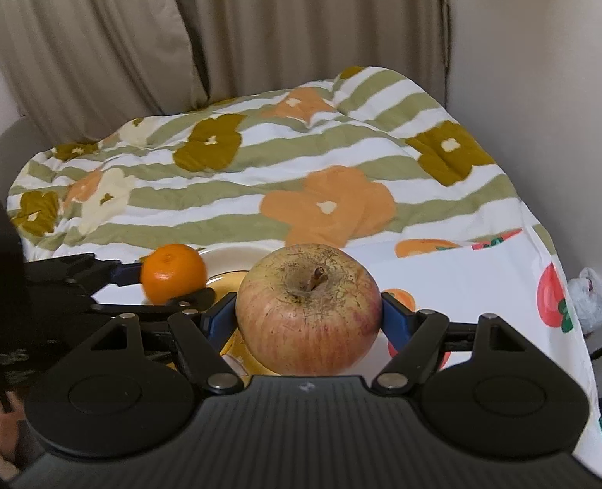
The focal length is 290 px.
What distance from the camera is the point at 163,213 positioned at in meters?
0.708

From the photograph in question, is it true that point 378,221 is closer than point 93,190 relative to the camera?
Yes

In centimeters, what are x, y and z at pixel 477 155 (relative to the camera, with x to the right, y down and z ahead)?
(43.2, -21.3, 58.3)

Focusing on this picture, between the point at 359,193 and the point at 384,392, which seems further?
the point at 359,193

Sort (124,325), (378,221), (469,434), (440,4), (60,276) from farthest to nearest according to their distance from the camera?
(440,4) → (378,221) → (60,276) → (124,325) → (469,434)

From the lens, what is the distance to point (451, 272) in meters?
0.275

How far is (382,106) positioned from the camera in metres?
0.809

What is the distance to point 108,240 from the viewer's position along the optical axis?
67.8cm

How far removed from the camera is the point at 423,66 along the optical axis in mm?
1015

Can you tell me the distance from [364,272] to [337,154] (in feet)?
1.999

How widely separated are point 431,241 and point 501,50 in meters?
0.816

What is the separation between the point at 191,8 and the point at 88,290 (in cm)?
111.1

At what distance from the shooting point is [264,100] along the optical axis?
1024 millimetres

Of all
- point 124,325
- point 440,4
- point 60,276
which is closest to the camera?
point 124,325

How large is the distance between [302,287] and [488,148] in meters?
1.095

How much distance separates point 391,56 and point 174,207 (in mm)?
1062

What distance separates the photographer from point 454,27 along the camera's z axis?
0.780 m

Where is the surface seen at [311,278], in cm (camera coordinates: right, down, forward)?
(0.4, 1.4, 12.1)

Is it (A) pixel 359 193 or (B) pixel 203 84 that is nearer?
(A) pixel 359 193

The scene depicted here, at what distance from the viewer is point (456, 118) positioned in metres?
1.049

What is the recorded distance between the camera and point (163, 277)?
20.3 cm

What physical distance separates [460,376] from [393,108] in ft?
2.951

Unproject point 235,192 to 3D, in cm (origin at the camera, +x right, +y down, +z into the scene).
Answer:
(-16.3, -12.8, 69.1)
